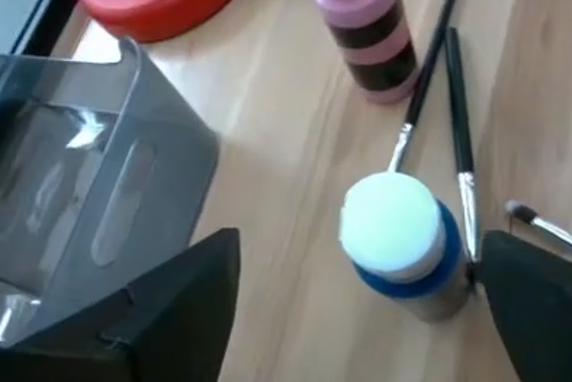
### Would the blue bottle seen at (401, 241) take up less of the picture if it were relocated to the pink bottle seen at (360, 5)'s position?
yes

### If a cord tied at the lens exactly reached the blue bottle seen at (401, 241), would it be too short for the pink bottle seen at (360, 5)?
yes

